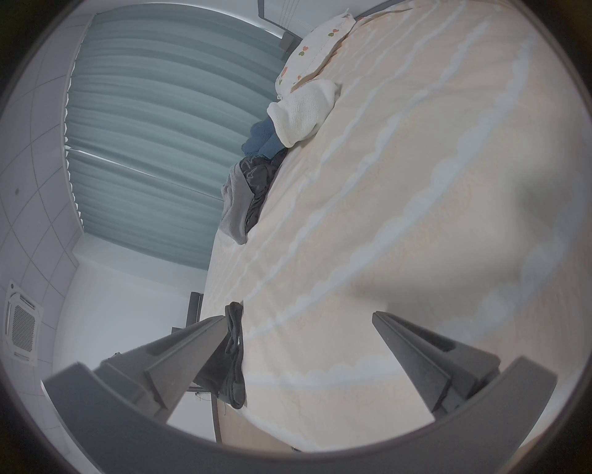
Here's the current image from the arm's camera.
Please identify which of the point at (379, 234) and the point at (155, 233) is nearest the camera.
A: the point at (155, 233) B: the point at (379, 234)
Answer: B
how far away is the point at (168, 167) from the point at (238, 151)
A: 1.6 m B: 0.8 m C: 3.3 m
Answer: B
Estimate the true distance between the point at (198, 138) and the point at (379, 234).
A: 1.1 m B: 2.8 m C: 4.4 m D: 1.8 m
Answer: D
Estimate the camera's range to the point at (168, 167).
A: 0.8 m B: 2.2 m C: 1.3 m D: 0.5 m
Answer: C
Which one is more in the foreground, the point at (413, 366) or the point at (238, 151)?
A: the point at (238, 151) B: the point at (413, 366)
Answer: B
